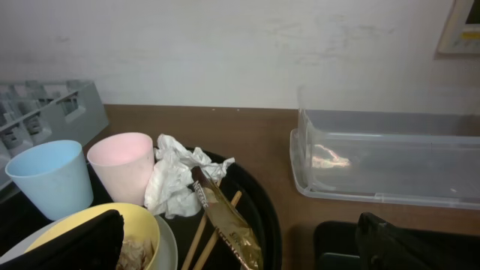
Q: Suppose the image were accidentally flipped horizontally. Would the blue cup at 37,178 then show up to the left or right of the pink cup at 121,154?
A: right
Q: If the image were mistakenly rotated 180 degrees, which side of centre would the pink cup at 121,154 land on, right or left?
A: right
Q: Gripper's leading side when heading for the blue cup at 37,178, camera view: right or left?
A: left
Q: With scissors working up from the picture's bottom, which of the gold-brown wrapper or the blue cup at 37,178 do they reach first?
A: the gold-brown wrapper
